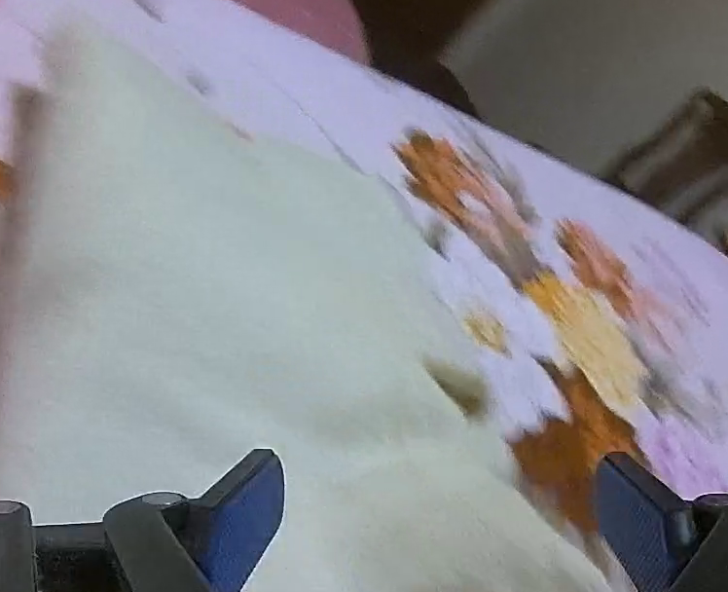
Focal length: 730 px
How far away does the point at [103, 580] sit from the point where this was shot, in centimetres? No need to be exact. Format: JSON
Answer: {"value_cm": 9}
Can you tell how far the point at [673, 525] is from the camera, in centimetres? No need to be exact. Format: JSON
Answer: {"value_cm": 10}
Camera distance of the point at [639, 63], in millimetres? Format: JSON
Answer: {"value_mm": 2750}
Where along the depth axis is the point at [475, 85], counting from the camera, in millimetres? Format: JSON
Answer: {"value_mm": 3470}
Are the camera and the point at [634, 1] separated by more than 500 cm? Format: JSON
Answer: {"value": false}
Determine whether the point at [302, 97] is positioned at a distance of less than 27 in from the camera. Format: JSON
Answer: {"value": true}
